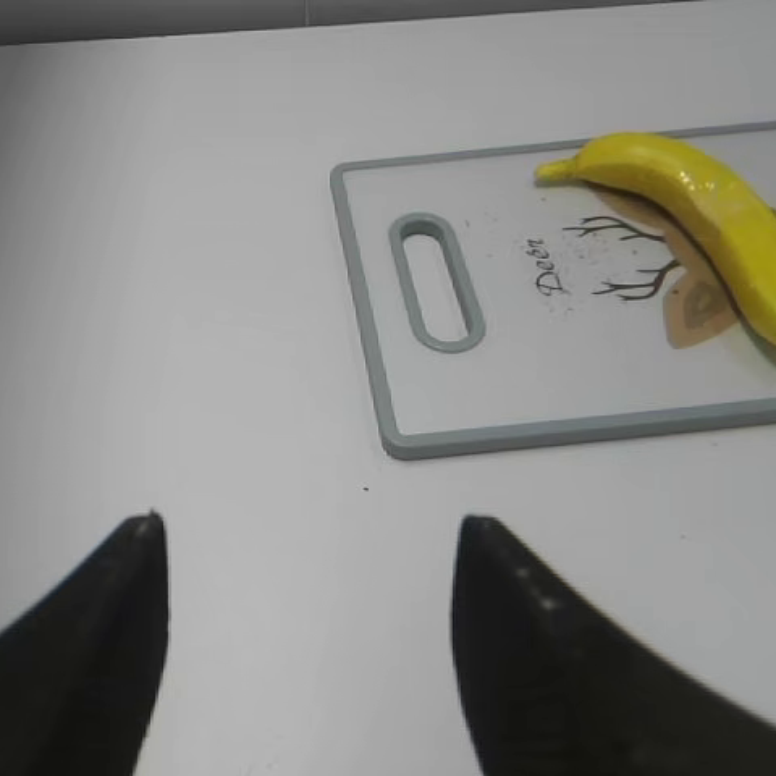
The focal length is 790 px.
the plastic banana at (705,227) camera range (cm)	44.7
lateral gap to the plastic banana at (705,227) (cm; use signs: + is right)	22.5
